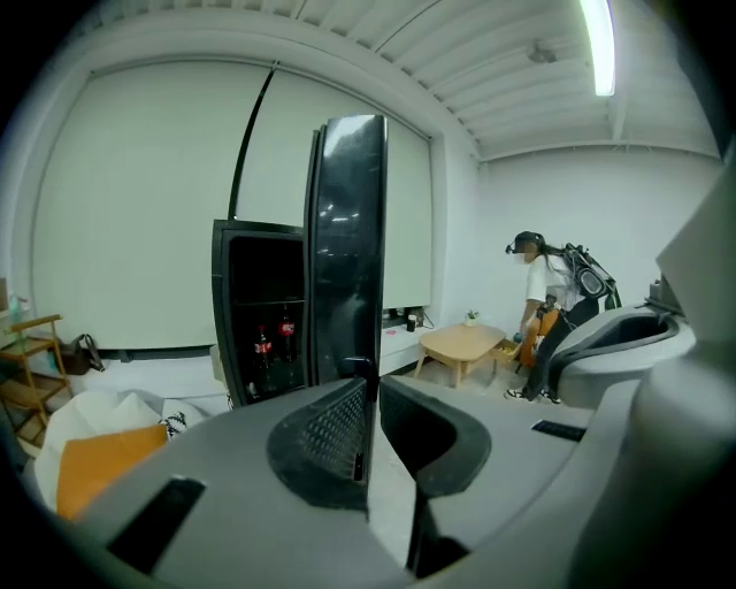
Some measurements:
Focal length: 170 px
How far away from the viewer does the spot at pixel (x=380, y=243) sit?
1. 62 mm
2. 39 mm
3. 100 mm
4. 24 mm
3
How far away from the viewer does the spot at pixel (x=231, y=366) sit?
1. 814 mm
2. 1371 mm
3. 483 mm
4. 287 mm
4
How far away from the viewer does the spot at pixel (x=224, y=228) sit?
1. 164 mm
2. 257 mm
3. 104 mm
2
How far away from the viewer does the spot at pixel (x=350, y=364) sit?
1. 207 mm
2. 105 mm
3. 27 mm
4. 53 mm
2
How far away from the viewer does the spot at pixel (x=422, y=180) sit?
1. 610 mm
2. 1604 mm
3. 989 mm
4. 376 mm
2
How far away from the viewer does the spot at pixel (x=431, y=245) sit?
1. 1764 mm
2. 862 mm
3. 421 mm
1
